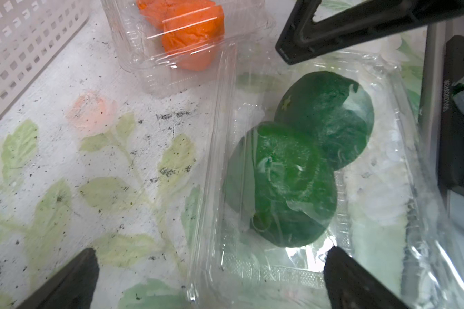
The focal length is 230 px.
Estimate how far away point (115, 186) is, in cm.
18.2
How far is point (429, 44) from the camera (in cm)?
27.4
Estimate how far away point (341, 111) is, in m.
0.149
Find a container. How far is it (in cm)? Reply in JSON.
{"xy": [256, 284], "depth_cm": 15.6}
